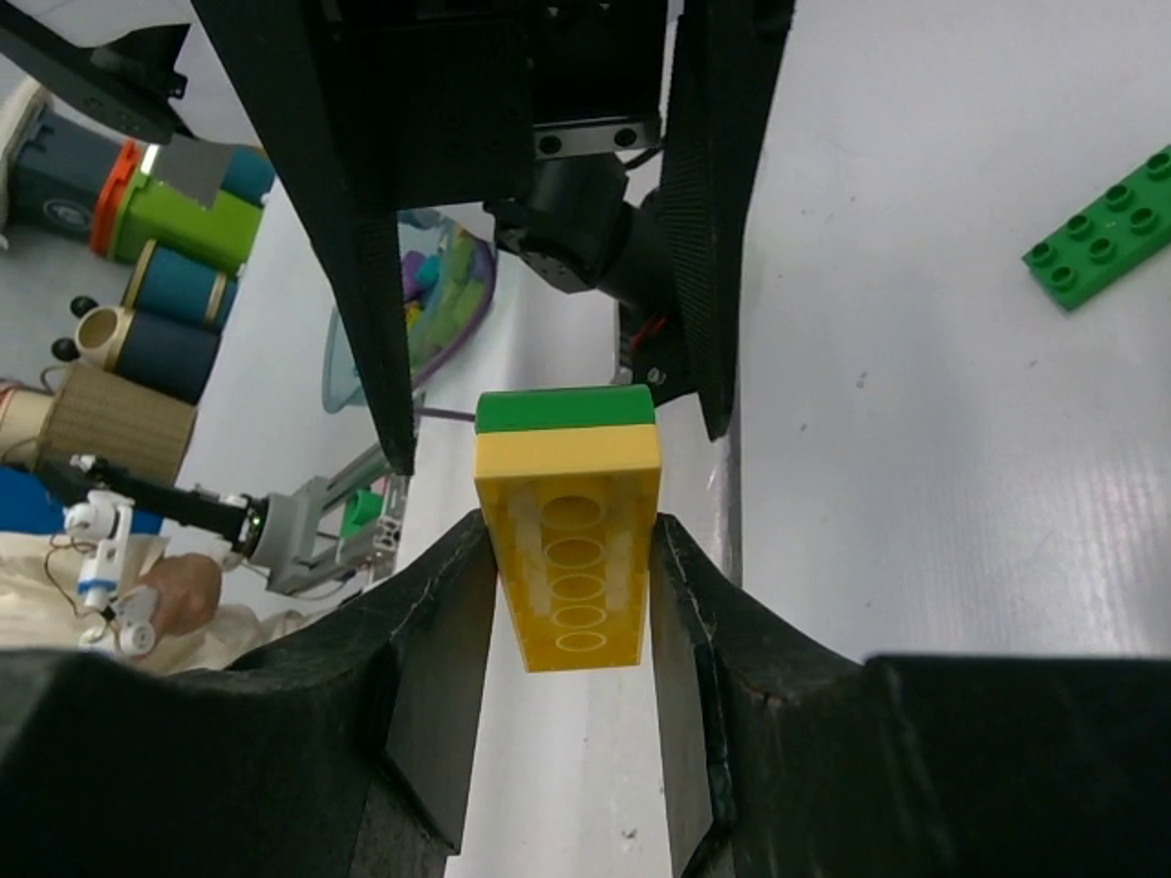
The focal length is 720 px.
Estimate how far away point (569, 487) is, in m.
0.125
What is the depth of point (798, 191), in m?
0.453
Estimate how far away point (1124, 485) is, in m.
0.257
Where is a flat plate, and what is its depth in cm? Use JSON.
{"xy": [1107, 227], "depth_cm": 28.1}
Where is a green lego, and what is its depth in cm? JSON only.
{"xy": [564, 408], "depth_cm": 12.9}
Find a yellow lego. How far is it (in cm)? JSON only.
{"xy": [569, 558], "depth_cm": 14.6}
